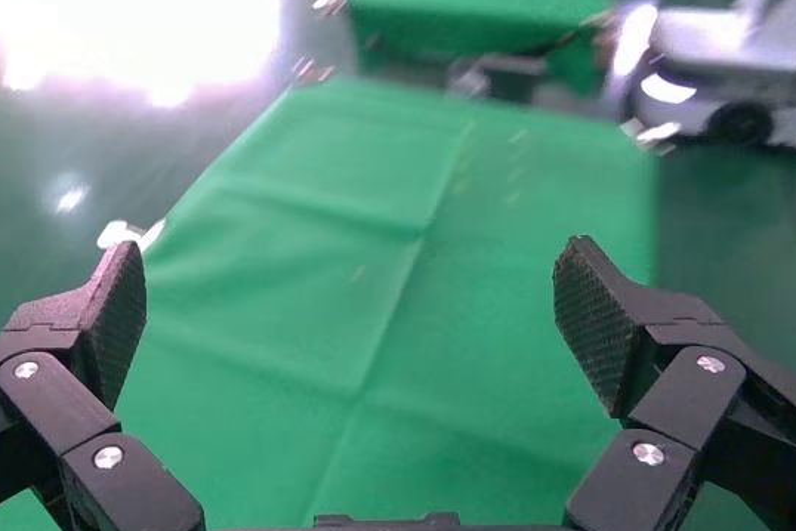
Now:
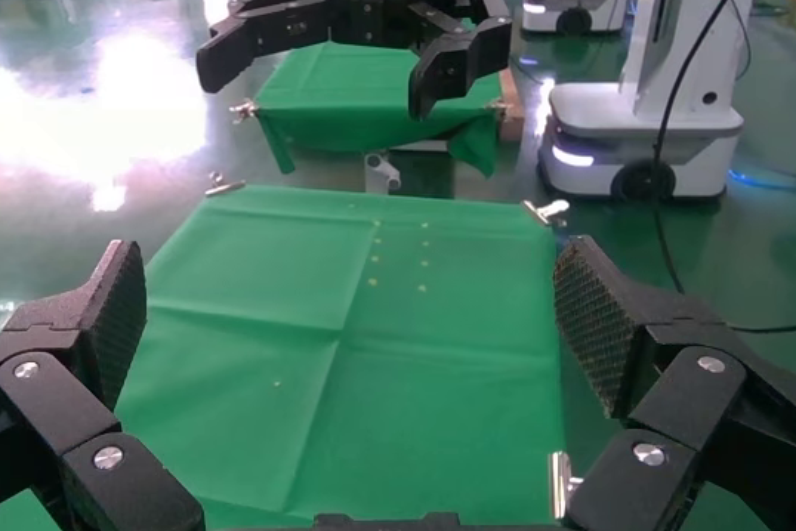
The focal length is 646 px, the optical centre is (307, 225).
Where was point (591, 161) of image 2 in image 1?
[686, 97]
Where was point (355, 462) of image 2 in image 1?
[433, 361]
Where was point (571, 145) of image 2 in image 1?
[668, 77]
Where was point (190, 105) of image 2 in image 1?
[263, 1]
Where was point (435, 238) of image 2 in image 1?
[527, 151]
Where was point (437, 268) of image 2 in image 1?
[527, 181]
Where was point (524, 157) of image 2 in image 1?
[610, 87]
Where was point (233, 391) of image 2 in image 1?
[311, 278]
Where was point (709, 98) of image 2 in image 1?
out of view
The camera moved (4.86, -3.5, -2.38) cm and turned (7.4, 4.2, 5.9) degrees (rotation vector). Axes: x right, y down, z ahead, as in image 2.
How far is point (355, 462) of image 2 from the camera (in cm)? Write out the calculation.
Match in image 1: (433, 361)
Lens distortion: small
Corrected for the turn = (433, 361) rotated by (-7.4, -4.2, -5.9) degrees = (406, 437)
Disparity in x = 406 - 355 = 51 px
Pixels from centre = 406 - 307 = 99 px
Depth = (focal length × move right - pixels from centre × move ahead) / disparity = (646 × 4.86 - 99 × (-2.38)) / 51 = (3139.56 - (-235.62)) / 51 = 3375.18 / 51 = 66.2 cm
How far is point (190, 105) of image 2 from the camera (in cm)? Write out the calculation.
Match in image 1: (263, 1)
Lens distortion: small
Corrected for the turn = (263, 1) rotated by (-7.4, -4.2, -5.9) degrees = (199, 97)
Disparity in x = 199 - 190 = 9 px, too small to triangulate
Depth by eye ≈ 290.7 cm
